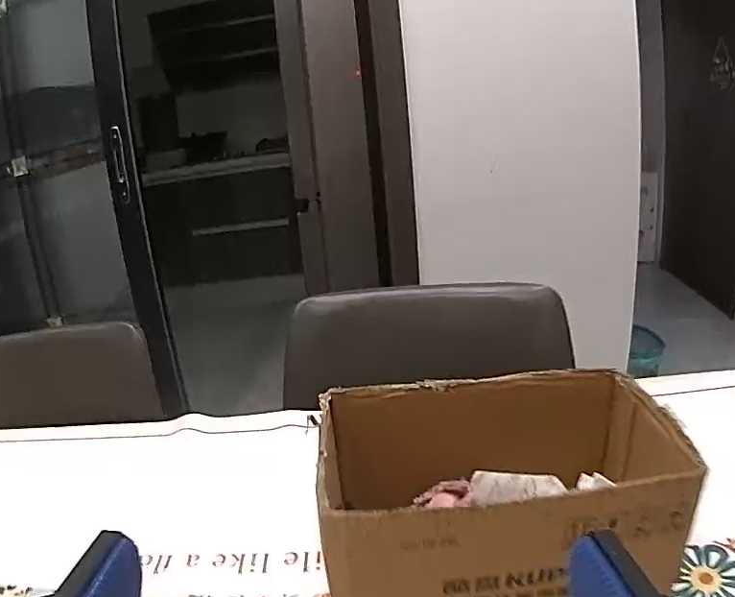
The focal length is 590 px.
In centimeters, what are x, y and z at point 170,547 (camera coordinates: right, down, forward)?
(-17.9, 22.1, 47.8)

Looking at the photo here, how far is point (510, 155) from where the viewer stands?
1368 mm

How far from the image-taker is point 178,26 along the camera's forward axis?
3157mm

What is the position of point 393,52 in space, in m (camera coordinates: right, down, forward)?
(0.062, -0.576, 1.292)

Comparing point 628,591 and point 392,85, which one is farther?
point 392,85

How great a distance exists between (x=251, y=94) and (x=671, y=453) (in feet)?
11.214

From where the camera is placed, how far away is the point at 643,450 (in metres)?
0.383

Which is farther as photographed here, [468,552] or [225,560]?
[225,560]

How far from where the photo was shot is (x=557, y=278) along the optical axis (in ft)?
4.827

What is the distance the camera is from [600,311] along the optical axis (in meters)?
1.499

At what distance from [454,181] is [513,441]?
1035 millimetres

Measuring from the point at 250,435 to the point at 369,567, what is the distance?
0.379 m

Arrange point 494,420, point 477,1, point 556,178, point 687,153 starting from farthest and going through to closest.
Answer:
point 687,153, point 556,178, point 477,1, point 494,420

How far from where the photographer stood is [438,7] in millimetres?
1252

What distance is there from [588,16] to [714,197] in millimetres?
1989

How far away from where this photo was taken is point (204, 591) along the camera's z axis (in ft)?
1.397

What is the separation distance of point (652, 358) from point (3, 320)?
2124 mm

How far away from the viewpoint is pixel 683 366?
220.2 centimetres

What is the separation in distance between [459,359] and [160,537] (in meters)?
0.416

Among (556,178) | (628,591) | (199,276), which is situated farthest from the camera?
(199,276)

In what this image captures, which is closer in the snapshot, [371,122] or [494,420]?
[494,420]

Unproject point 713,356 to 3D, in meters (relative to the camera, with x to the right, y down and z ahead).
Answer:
(1.518, 0.210, 2.265)

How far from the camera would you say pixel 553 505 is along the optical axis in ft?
0.951
